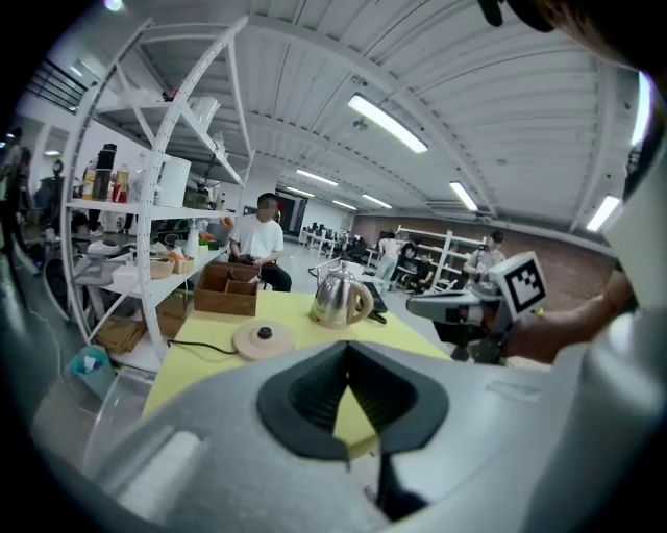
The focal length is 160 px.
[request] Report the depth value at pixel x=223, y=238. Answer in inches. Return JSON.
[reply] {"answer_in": 64}
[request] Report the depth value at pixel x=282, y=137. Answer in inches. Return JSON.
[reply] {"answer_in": 111}
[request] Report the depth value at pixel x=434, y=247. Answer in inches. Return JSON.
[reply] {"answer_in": 168}
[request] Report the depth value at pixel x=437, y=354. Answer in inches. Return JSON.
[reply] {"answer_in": 19}
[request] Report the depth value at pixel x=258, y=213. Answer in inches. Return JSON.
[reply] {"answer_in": 60}
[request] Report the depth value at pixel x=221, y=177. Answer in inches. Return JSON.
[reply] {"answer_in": 57}
